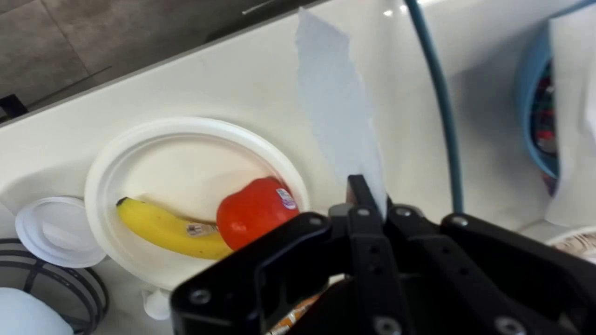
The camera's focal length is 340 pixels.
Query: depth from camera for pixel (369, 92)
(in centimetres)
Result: 31.8
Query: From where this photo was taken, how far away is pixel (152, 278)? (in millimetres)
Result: 394
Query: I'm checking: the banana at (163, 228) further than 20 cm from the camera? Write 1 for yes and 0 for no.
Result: 1
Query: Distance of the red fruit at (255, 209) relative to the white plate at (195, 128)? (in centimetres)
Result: 9.2
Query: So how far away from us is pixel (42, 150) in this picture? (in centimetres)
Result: 33.6
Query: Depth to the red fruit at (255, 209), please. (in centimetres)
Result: 30.7
